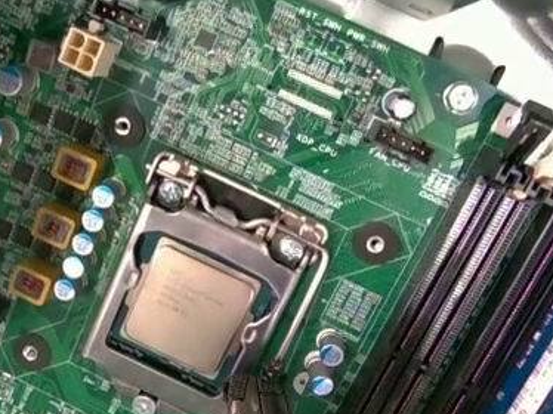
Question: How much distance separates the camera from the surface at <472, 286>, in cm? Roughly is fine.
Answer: 16cm

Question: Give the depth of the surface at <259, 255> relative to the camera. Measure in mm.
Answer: 159mm

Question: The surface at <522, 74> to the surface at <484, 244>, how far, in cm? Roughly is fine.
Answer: 5cm

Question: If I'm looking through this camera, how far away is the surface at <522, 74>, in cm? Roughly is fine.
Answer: 16cm

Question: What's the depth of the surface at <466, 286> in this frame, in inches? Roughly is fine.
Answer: 6in

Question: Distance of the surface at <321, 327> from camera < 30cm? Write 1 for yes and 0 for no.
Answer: 1

